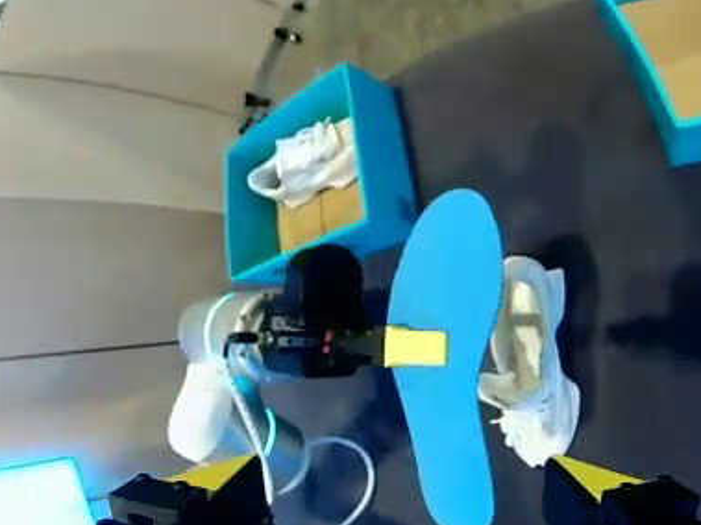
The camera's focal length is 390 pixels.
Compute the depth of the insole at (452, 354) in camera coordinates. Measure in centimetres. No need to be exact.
24 centimetres

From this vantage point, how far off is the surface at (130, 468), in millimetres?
1559 millimetres

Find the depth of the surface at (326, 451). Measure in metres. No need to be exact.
0.76 metres

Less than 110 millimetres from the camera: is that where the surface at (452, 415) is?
no

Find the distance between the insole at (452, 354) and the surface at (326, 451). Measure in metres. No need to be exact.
0.64 metres

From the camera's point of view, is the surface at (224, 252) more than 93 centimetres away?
yes

